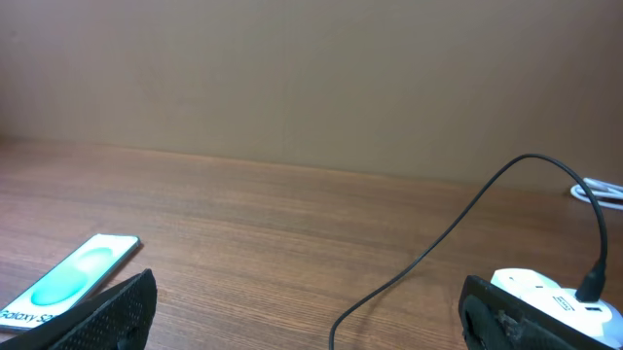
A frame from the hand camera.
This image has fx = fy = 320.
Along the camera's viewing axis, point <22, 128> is 81.6 centimeters out.
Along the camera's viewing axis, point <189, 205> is 50.9 centimeters out.
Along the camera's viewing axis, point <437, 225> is 45.8 centimeters out.
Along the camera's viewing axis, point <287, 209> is 49.7 centimeters out.
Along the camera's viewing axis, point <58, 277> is 34.7 centimeters out.
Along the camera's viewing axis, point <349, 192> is 55.3 centimeters out.
